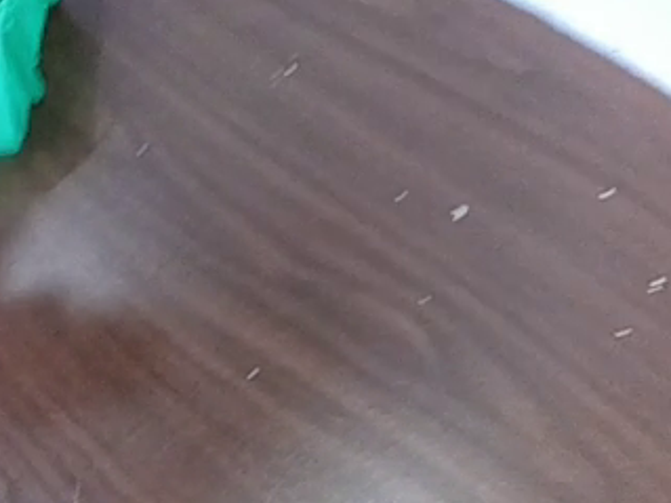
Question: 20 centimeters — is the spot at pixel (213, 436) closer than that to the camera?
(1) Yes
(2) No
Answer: 2

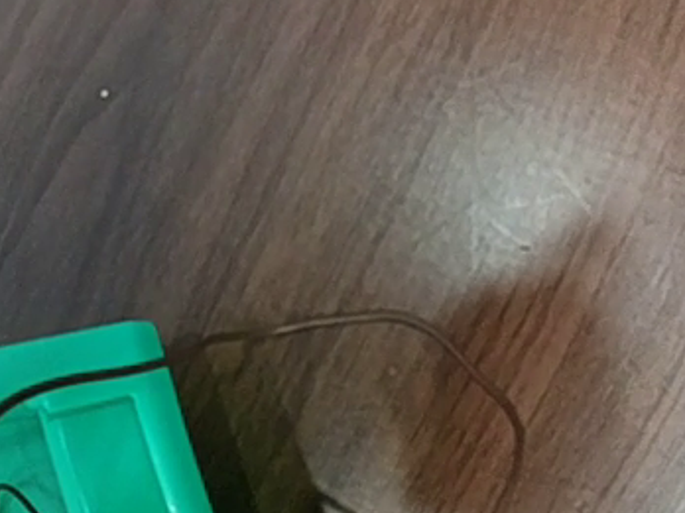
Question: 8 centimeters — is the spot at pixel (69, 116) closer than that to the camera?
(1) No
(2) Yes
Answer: 1

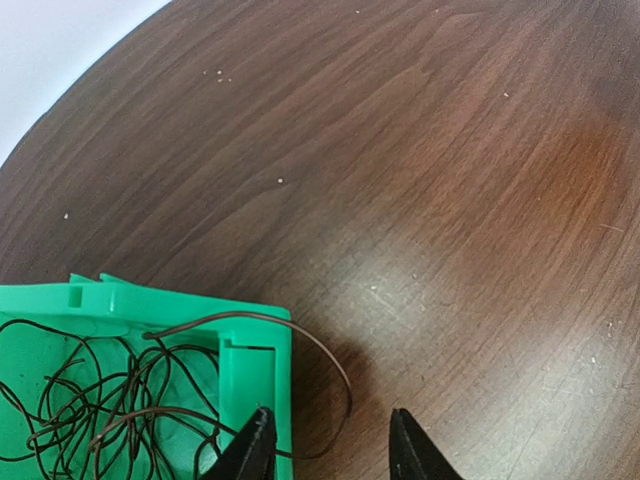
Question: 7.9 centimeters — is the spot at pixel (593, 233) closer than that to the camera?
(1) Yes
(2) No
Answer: 2

